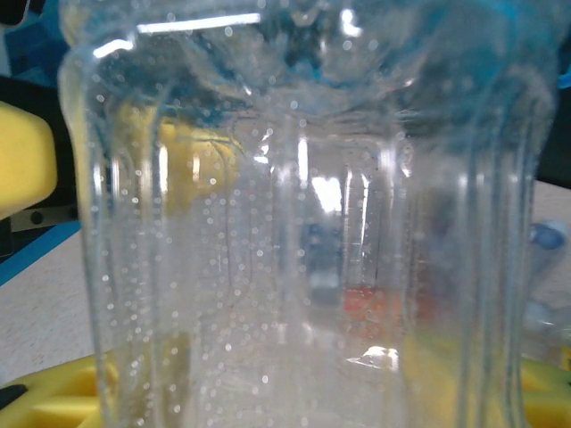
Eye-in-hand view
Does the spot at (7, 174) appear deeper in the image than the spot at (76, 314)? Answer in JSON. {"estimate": false}
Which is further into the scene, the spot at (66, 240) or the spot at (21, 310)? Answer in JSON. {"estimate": "spot at (66, 240)"}
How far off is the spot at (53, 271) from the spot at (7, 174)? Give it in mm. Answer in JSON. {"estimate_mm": 615}
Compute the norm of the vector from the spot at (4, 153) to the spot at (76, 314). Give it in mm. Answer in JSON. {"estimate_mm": 531}
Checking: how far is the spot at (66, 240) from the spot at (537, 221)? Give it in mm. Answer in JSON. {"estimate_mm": 758}
